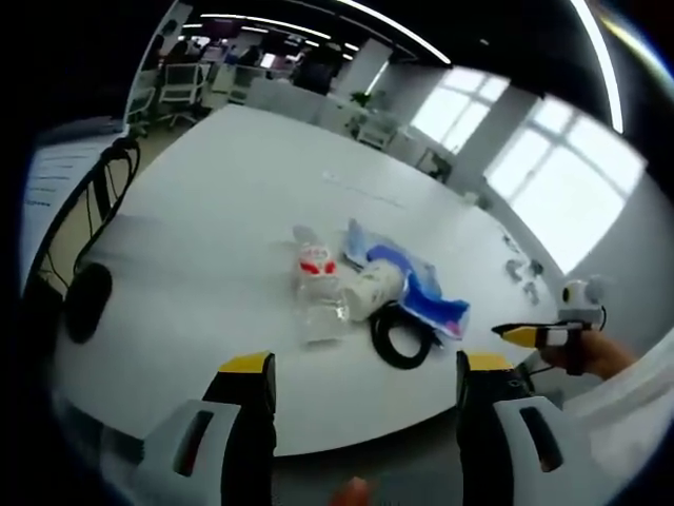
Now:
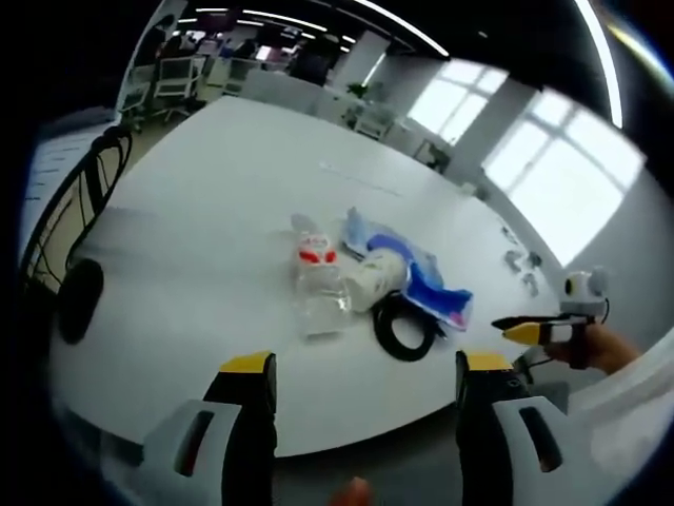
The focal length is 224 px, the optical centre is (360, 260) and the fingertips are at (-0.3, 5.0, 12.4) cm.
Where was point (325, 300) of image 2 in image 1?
[325, 309]
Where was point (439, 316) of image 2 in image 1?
[436, 326]
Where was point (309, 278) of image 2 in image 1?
[309, 288]
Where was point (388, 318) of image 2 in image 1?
[385, 328]
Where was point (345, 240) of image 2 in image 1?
[346, 251]
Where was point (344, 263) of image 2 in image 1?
[344, 273]
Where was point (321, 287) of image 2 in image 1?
[321, 296]
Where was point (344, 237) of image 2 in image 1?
[345, 248]
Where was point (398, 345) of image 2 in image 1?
[395, 353]
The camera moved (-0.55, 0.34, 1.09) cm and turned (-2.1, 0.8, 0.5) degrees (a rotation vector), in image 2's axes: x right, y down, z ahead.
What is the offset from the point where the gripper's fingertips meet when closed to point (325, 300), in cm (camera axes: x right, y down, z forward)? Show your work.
In image 1: (325, 309)
Lens distortion: small
Corrected for the turn = (325, 309) rotated by (2.1, -0.8, -0.5) degrees = (322, 301)
Disparity in x = 322 − 325 = -3 px, too small to triangulate
Depth by eye ≈ 28.8 cm
Right of the camera ≈ -4.5 cm
Down from the camera ≈ 5.3 cm
Offset = (right, down, depth) − fingertips = (-4.5, 5.3, 28.8) − (-0.3, 5.0, 12.4) = (-4.2, 0.3, 16.4) cm
Between the fingers? no
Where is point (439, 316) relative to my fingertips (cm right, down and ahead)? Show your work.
In image 1: (436, 326)
Lens distortion: small
Corrected for the turn = (436, 326) rotated by (2.1, -0.8, -0.5) degrees = (432, 316)
Disparity in x = 432 − 439 = -7 px, too small to triangulate
Depth by eye ≈ 32.6 cm
Right of the camera ≈ 12.4 cm
Down from the camera ≈ 8.8 cm
Offset = (right, down, depth) − fingertips = (12.4, 8.8, 32.6) − (-0.3, 5.0, 12.4) = (12.7, 3.8, 20.2) cm
Between the fingers? no
